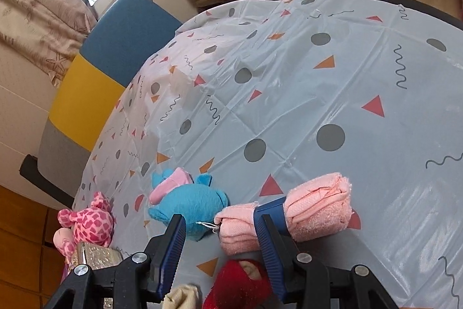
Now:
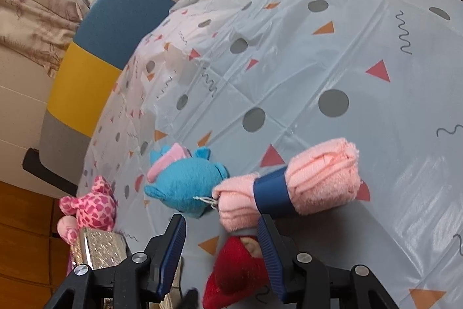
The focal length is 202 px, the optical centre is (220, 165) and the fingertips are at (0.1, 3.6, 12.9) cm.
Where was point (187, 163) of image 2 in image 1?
[190, 188]
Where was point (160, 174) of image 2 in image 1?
[164, 197]
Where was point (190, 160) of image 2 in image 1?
[193, 186]
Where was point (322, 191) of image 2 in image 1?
[316, 221]
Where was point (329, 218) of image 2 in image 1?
[322, 245]
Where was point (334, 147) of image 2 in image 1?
[329, 182]
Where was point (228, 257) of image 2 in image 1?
[226, 278]
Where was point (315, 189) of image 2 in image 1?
[310, 219]
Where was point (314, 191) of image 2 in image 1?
[309, 221]
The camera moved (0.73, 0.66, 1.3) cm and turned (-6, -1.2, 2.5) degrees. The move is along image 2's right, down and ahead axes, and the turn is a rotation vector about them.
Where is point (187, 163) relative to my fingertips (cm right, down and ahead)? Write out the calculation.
In image 1: (190, 188)
Lens distortion: small
Corrected for the turn = (190, 188) rotated by (6, 1.2, -2.5) degrees = (195, 168)
Disparity in x = 195 - 187 = 8 px, too small to triangulate
Estimated depth: about 20.4 cm
Right of the camera = (x - centre x) * depth / focal length = (187 - 220) * 20.4 / 202 = -3.3 cm
Down from the camera = (y - centre y) * depth / focal length = (163 - 165) * 20.4 / 202 = -0.2 cm
Offset = (right, down, depth) - fingertips = (-3.3, -0.2, 20.4) - (0.1, 3.6, 12.9) = (-3.4, -3.8, 7.5) cm
Is that point where the fingertips would close? no
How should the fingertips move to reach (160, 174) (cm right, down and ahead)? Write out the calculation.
In image 1: (164, 197)
Lens distortion: small
Corrected for the turn = (164, 197) rotated by (6, 1.2, -2.5) degrees = (170, 178)
Disparity in x = 170 - 160 = 10 px
Pixels from centre = 170 - 220 = -50 px
Depth = (focal length * move right - pixels from centre * move ahead) / disparity = (202 * 0.73 - (-50) * 1.3) / 10 = (147.46 - (-65)) / 10 = 212.46 / 10 = 21.2 cm
Right of the camera: about -6.5 cm
Down from the camera: about 1.0 cm
Offset = (right, down, depth) - fingertips = (-6.5, 1.0, 21.2) - (0.1, 3.6, 12.9) = (-6.6, -2.6, 8.3) cm
Is that point where the fingertips would close? no
